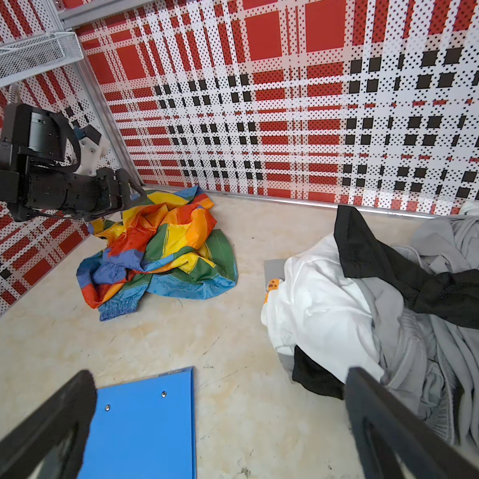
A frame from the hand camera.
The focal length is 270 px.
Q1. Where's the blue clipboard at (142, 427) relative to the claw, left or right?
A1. left

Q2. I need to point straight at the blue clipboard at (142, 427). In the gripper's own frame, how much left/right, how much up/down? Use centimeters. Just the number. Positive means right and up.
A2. -11.1, -30.8

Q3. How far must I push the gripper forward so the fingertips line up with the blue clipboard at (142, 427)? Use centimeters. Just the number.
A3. 16.1

